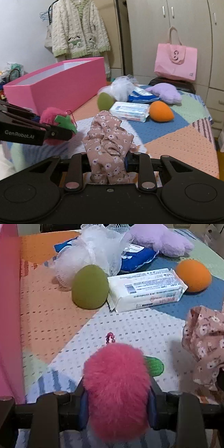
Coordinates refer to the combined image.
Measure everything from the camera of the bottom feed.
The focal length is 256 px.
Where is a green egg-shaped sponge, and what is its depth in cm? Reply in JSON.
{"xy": [89, 286], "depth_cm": 25.5}
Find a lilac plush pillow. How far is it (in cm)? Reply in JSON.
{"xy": [160, 241], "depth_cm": 35.6}
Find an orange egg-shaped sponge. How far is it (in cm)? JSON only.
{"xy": [194, 275], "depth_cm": 28.2}
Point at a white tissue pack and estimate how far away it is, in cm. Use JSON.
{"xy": [147, 289], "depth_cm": 26.7}
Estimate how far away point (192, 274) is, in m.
0.28
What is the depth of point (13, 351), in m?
0.17
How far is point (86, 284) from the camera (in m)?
0.25
